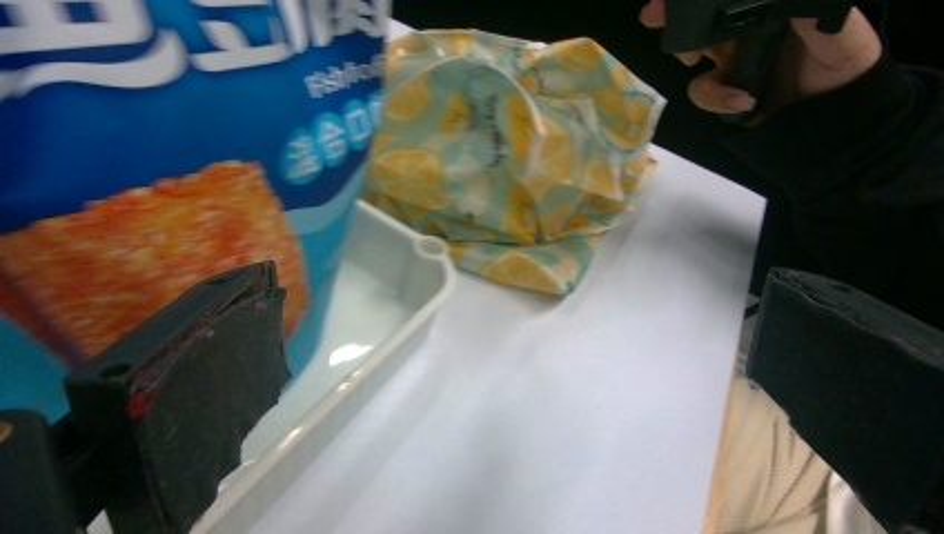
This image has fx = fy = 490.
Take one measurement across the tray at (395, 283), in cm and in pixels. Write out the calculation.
True size ≈ 12.4 cm
Edge pixels: (276, 500), (411, 232)
Size in the image = √((411 − 276)² + (500 − 232)²) = 300 px
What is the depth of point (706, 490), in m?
0.21
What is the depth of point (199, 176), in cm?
11.6
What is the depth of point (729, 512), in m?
0.28
